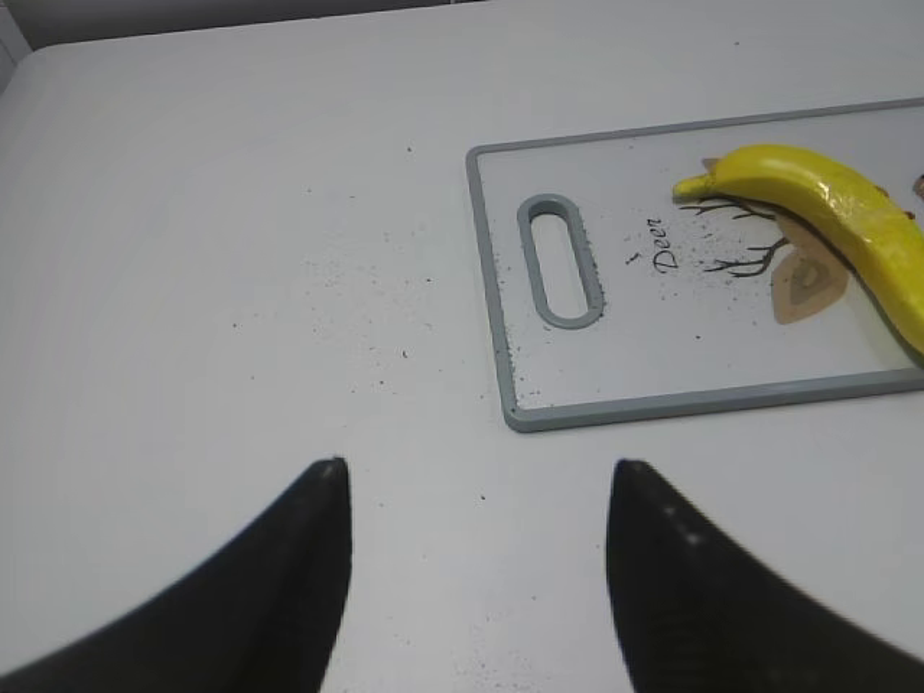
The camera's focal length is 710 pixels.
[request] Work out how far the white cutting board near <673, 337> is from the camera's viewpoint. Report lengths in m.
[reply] 0.394 meters
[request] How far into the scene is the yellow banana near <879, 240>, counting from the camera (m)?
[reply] 0.390 meters
